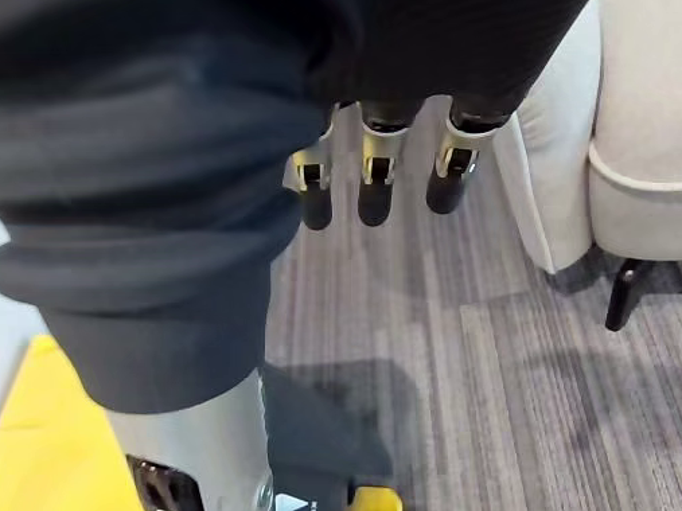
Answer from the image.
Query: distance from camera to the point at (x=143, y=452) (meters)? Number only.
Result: 0.07
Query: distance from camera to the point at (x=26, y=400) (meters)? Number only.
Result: 0.35
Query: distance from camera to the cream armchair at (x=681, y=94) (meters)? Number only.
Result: 0.30
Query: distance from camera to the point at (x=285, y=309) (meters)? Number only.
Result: 0.83
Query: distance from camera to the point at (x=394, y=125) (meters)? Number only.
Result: 0.14
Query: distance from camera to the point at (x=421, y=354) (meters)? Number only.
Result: 0.66
